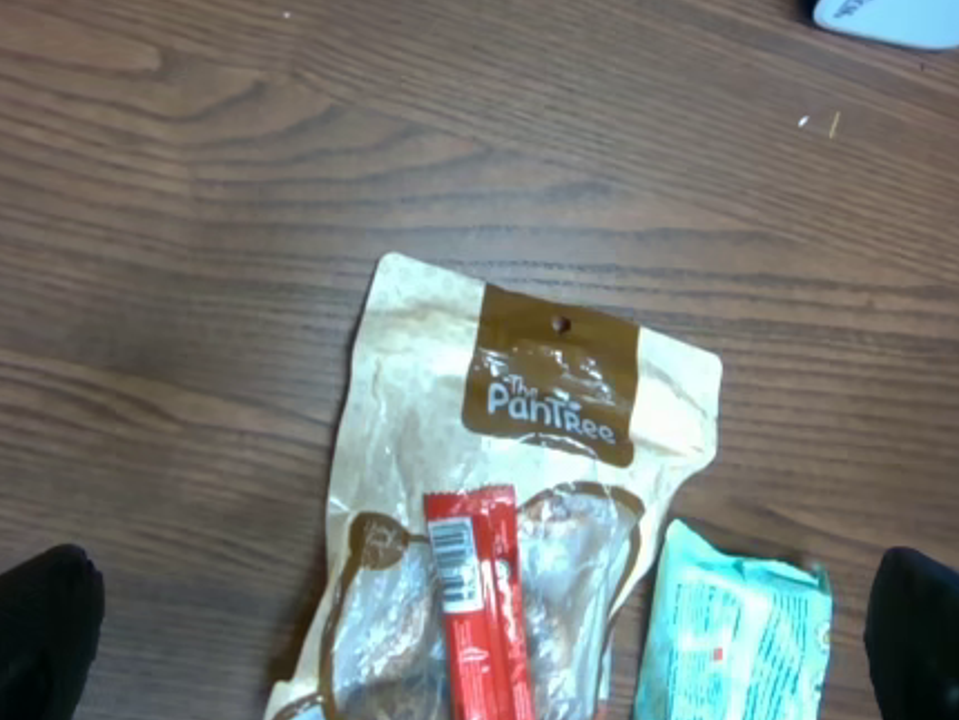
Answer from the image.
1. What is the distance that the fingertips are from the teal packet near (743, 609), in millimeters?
34 mm
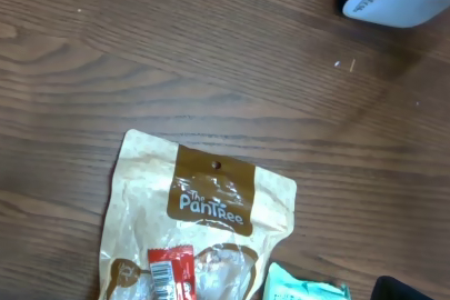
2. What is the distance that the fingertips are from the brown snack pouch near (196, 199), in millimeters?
178 mm
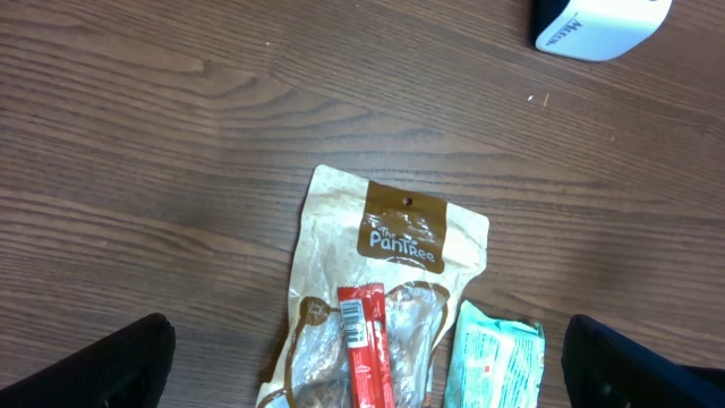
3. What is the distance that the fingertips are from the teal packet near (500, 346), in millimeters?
232 mm
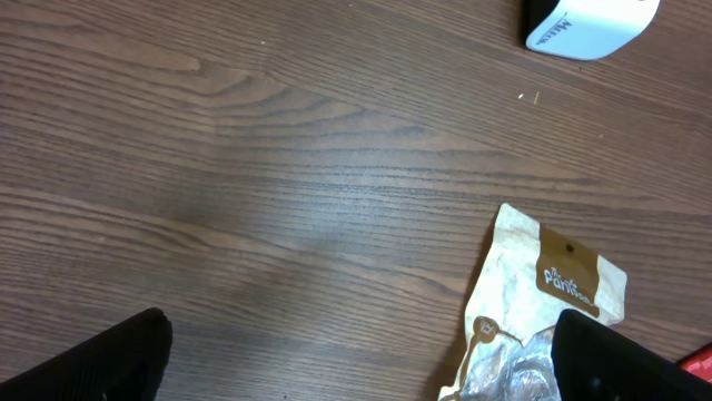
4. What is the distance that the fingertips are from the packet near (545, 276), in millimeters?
298 mm
